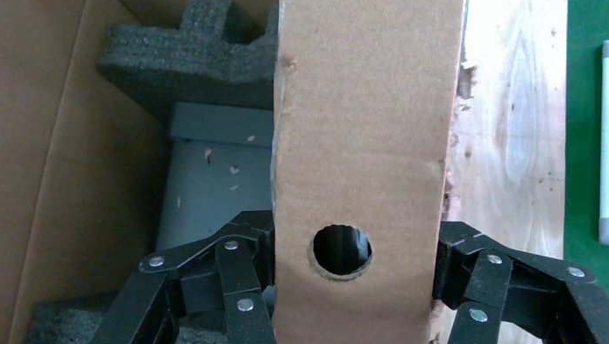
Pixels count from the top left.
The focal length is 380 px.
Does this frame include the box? Yes.
